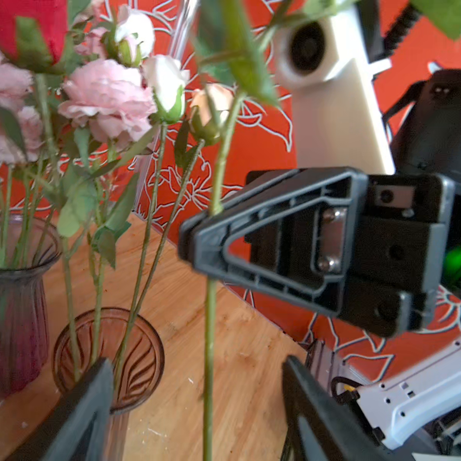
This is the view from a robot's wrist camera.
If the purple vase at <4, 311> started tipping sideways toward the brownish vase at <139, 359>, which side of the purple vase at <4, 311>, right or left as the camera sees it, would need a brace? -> right
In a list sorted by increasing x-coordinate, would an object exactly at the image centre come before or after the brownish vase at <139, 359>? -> after
